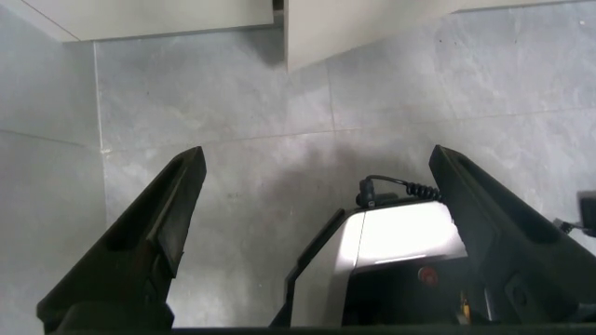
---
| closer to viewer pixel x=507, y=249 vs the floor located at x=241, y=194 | pixel x=507, y=249 |
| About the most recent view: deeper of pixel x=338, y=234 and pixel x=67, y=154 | pixel x=67, y=154 |
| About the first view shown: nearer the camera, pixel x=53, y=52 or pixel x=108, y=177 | pixel x=53, y=52 |
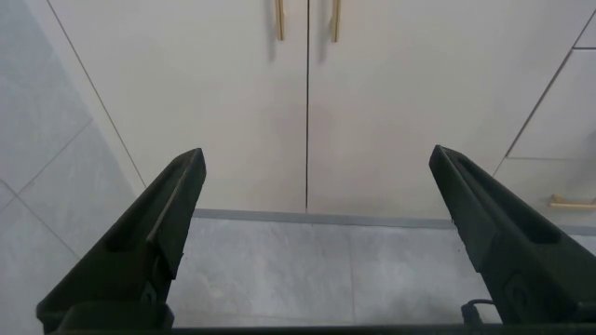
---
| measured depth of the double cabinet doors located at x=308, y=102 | 523 millimeters |
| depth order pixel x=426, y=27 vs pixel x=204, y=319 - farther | pixel x=204, y=319 |
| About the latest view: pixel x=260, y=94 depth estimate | 519 millimeters |
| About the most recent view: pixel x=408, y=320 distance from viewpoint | 686 millimeters |
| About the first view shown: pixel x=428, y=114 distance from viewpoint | 731 millimeters |
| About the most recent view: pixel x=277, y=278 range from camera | 748 millimeters |
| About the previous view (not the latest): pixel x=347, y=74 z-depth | 716 millimeters |
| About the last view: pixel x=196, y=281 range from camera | 754 millimeters |
